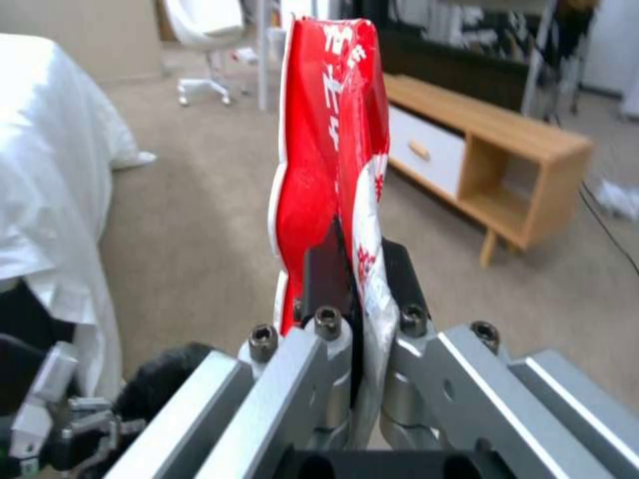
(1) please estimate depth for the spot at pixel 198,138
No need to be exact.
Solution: approximately 7ft
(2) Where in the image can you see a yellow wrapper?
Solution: not found
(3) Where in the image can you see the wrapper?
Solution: 329,140
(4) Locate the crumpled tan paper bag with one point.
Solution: not found
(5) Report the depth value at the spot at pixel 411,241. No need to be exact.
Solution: approximately 5ft
